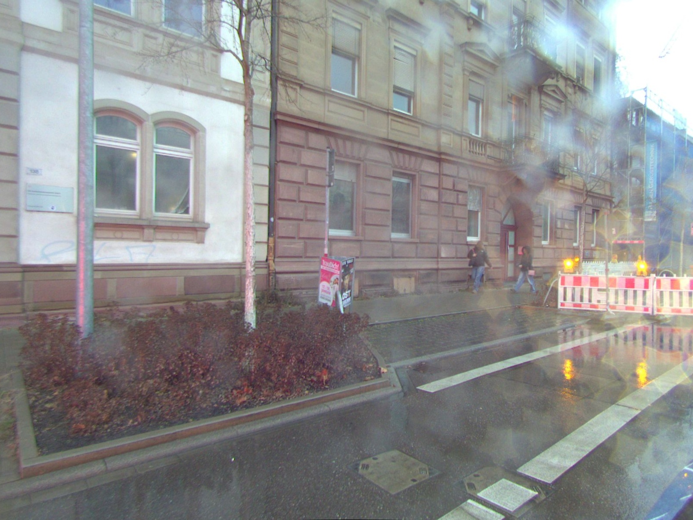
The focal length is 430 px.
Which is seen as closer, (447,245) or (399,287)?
(399,287)

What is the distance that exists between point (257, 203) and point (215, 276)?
6.04ft

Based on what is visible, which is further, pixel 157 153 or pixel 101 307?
pixel 157 153

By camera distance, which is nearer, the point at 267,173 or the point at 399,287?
the point at 267,173

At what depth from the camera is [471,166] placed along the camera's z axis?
1469cm

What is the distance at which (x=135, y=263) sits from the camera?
27.3ft

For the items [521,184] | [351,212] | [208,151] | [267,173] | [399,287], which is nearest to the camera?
[208,151]

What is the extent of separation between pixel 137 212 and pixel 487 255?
10372 millimetres

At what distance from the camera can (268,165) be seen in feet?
32.6

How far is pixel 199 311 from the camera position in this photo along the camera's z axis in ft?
28.9

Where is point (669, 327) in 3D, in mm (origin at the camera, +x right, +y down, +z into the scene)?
(7950, 1596, 10475)

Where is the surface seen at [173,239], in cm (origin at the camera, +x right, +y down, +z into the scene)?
(-350, -39, 874)

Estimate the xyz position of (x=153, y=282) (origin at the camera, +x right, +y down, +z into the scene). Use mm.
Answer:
(-3773, 429, 8496)

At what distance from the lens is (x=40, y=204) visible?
7.38 metres

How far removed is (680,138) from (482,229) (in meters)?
18.8

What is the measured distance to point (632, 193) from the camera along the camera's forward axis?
2469cm

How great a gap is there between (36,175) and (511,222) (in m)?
16.0

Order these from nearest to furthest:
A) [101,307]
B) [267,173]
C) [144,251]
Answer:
[101,307]
[144,251]
[267,173]

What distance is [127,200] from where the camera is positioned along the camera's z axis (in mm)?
8382

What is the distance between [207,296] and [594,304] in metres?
9.65

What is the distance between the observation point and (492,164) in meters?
15.3

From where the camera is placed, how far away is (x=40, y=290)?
7.35 metres

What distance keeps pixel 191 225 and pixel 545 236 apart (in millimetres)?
16063
